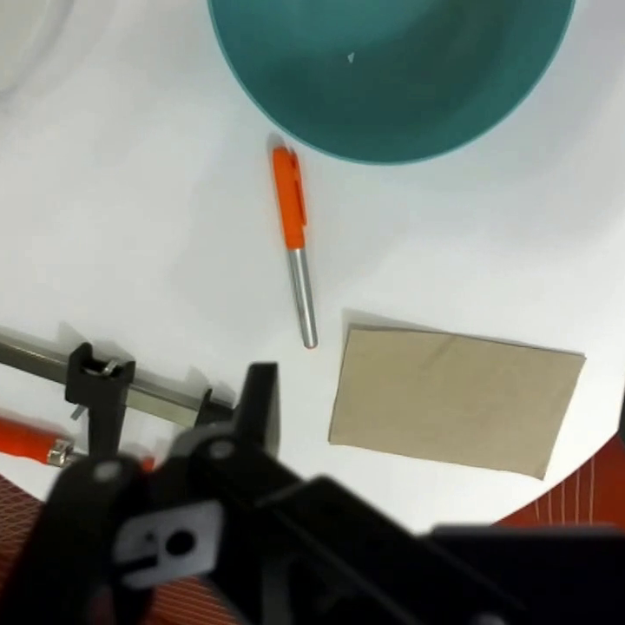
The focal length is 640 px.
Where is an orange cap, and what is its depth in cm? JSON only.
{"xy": [286, 167], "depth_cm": 39.4}
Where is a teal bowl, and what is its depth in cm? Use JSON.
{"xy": [383, 76], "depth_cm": 37.1}
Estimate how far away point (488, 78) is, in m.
0.347
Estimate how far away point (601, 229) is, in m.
0.406
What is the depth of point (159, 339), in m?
0.463
